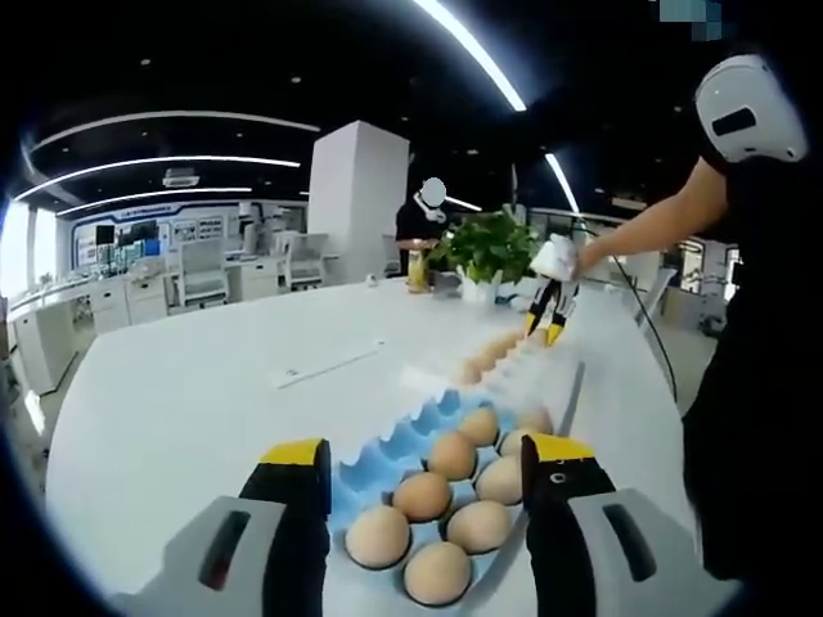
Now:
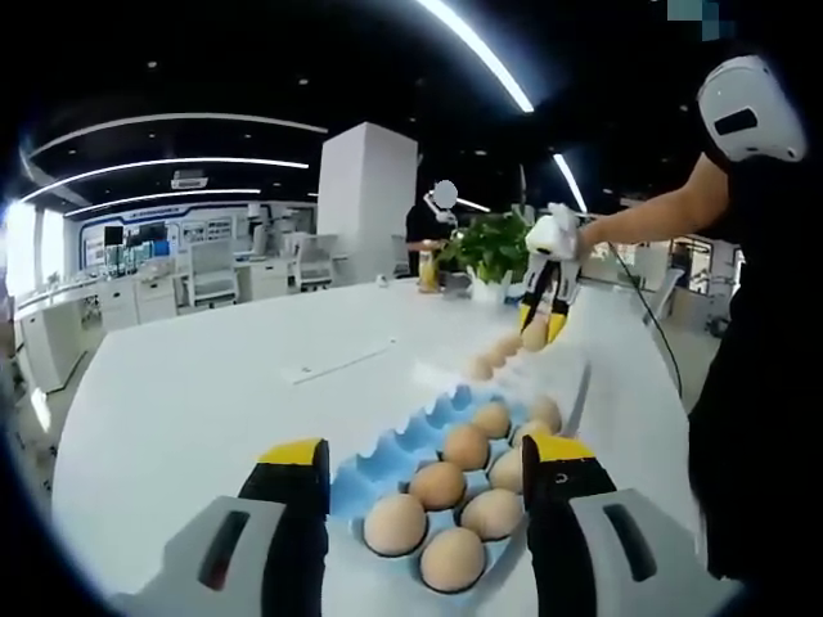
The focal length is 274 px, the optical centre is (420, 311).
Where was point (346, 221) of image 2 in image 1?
[337, 220]
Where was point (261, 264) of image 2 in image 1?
[252, 263]
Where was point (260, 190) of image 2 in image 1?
[251, 189]
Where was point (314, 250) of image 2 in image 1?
[304, 249]
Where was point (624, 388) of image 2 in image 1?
[616, 391]
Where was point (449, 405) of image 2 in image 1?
[436, 411]
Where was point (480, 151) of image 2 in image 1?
[472, 150]
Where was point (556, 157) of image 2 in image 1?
[548, 156]
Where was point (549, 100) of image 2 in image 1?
[542, 100]
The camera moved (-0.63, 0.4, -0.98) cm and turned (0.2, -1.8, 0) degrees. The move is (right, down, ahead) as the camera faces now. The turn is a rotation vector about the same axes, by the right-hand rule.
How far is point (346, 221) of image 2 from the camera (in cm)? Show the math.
In image 1: (337, 220)
Lens distortion: small
Without the rotation = (337, 220) rotated by (-0.2, 1.8, 0) degrees = (346, 222)
Disparity in y = 222 − 221 = 1 px, too small to triangulate
Depth by eye ≈ 310.1 cm
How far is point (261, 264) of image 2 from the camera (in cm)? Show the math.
In image 1: (252, 263)
Lens distortion: too large to triangulate
Depth by eye ≈ 237.2 cm
